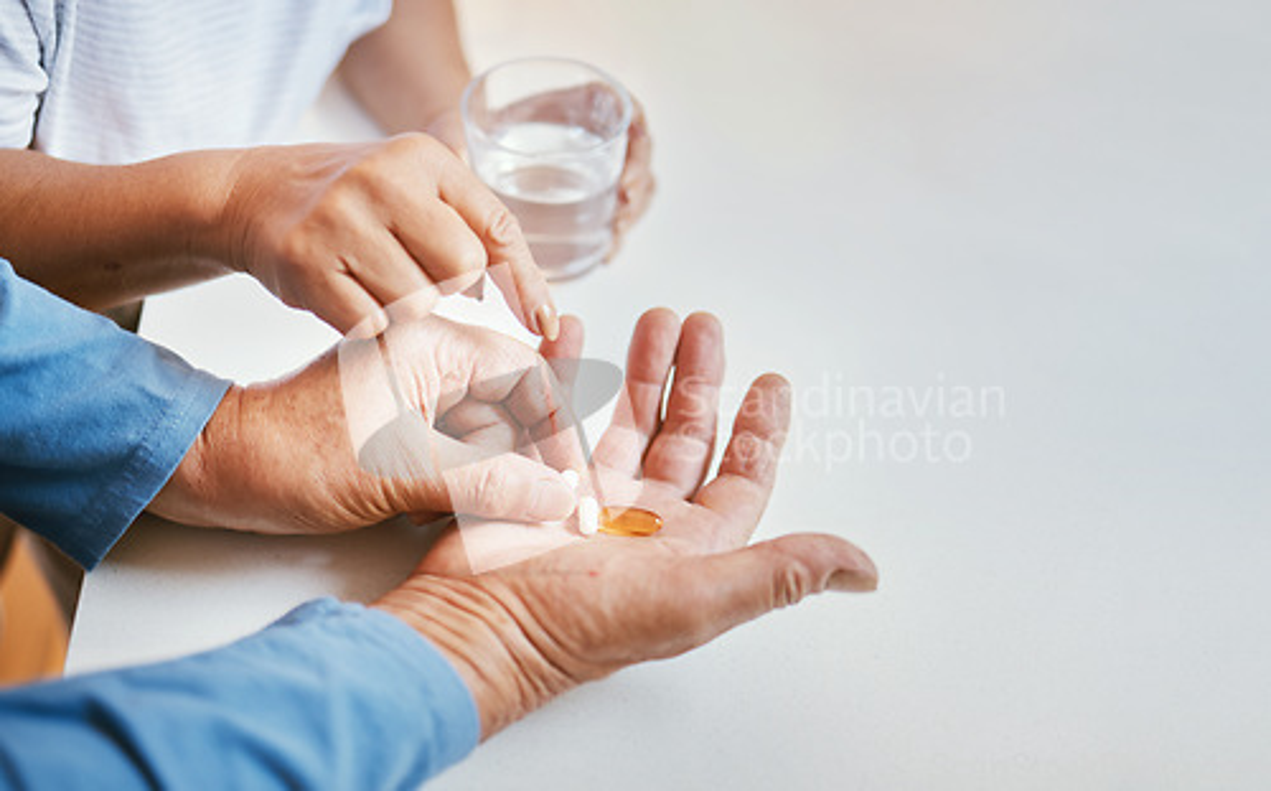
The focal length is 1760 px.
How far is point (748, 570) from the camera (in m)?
0.601
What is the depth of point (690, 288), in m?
0.792
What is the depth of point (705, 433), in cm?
70.7
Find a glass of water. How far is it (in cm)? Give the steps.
Position in the image: (552, 153)
Endpoints: (524, 59), (585, 270)
Size in the image = √((585 - 524)² + (270 - 59)²) = 220 px
True size ≈ 10.0 cm
Depth = focal length × true size / size in the image = 1760 × 10.0 / 220 = 80.0 cm
